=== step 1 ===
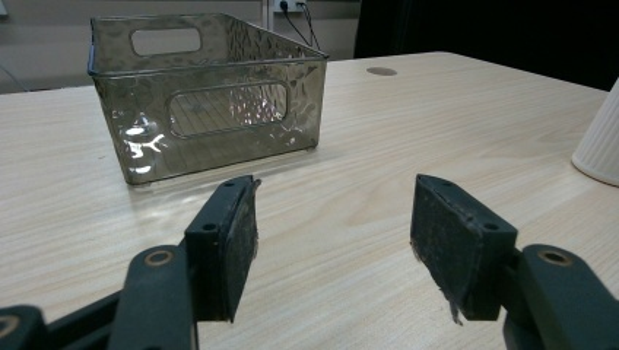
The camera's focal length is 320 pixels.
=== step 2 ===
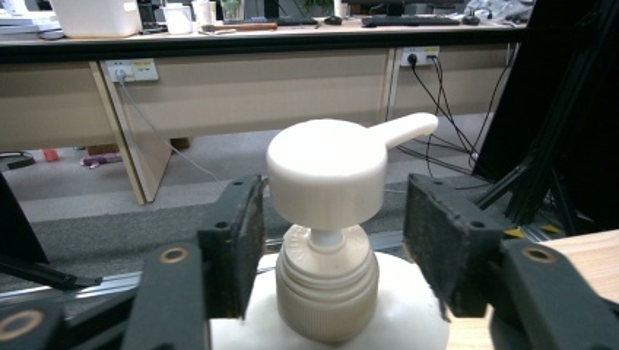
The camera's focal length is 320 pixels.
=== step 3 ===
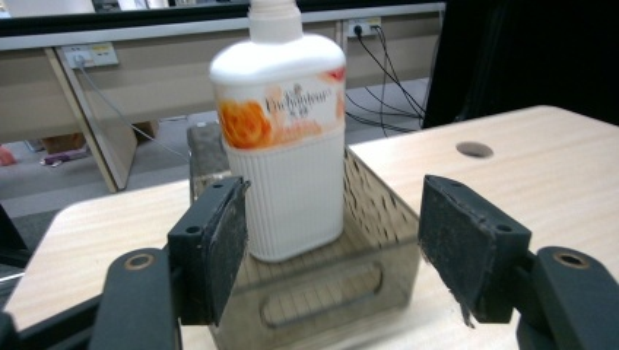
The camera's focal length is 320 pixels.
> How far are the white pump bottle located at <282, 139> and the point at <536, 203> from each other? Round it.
Roughly 33 cm.
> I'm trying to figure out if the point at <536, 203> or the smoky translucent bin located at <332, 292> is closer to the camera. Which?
the smoky translucent bin located at <332, 292>
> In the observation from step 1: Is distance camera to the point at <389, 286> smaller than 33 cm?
yes
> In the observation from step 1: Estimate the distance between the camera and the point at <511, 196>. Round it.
Around 25 cm.
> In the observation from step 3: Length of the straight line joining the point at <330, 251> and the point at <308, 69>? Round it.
Approximately 17 cm.
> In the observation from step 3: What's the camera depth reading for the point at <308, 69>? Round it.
It's roughly 21 cm from the lens.
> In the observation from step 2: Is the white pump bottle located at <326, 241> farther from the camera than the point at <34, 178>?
no
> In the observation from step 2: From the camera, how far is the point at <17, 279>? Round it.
The depth is 112 cm.
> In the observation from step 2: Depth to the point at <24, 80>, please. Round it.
Roughly 115 cm from the viewpoint.
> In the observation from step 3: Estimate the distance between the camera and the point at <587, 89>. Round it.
106 cm.
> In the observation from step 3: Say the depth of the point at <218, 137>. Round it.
37 cm or so.
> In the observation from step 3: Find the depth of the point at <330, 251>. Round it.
I'd say 30 cm.
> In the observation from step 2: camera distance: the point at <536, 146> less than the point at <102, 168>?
yes
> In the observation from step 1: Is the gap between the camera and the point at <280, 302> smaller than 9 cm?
no
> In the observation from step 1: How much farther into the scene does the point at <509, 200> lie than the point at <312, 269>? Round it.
My estimate is 7 cm.
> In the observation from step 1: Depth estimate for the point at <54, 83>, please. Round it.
Depth: 120 cm.
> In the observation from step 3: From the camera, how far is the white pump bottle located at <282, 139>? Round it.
23 cm, roughly.
